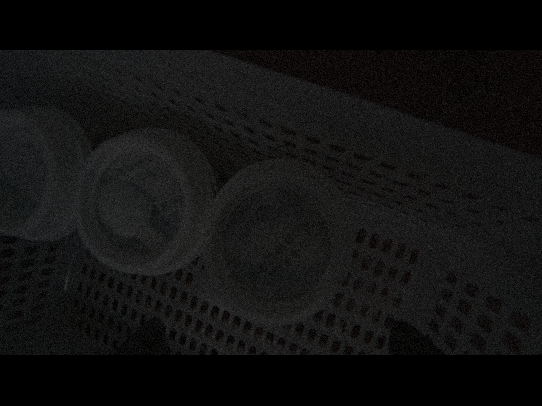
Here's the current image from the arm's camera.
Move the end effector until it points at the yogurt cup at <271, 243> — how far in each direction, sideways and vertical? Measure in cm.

Left 0.3 centimetres, up 1.2 centimetres.

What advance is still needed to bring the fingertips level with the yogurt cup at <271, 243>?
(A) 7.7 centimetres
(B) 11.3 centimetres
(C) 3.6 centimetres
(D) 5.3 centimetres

C

